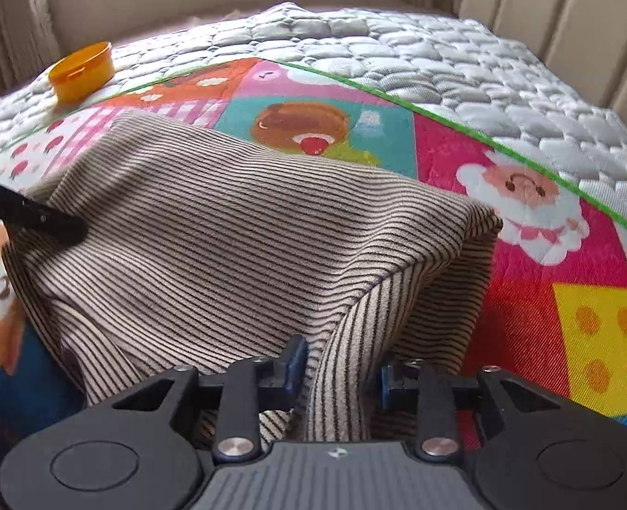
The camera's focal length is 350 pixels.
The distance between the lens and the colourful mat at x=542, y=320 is 18 cm.
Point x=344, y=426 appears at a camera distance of 10 cm.
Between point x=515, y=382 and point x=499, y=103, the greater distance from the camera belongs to point x=499, y=103.
